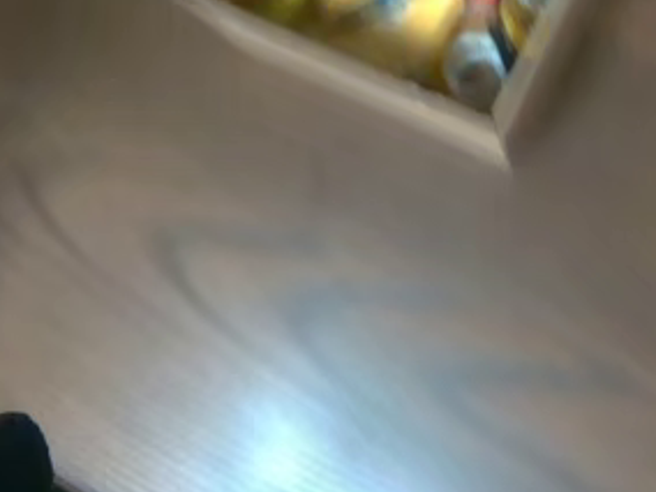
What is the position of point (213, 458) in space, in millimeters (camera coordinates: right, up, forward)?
(-67, -127, 468)

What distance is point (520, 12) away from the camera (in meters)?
0.409

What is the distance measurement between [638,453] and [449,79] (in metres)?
0.233

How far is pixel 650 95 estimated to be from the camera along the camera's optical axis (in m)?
0.410

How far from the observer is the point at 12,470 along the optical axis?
94mm

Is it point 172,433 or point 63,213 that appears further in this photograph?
point 63,213

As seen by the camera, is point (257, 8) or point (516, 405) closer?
point (516, 405)

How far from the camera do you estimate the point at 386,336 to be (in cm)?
44.4

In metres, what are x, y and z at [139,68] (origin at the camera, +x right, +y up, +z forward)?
(-0.123, 0.118, 0.500)

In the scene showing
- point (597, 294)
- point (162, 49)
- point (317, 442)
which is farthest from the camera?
point (162, 49)

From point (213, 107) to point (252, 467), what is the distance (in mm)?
224

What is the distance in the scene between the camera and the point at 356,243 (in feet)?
1.485

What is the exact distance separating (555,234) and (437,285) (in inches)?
2.91

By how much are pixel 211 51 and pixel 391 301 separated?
0.653 feet

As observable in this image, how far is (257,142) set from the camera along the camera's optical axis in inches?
18.67

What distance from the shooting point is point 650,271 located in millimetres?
405

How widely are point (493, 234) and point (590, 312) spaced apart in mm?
70

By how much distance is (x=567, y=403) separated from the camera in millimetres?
413

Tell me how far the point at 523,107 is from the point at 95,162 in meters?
0.285

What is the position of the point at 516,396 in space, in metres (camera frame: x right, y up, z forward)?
(0.107, -0.084, 0.421)

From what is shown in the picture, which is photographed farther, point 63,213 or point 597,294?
point 63,213

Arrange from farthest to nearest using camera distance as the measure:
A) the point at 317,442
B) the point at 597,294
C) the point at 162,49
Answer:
1. the point at 162,49
2. the point at 317,442
3. the point at 597,294

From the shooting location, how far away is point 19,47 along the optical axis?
527 millimetres
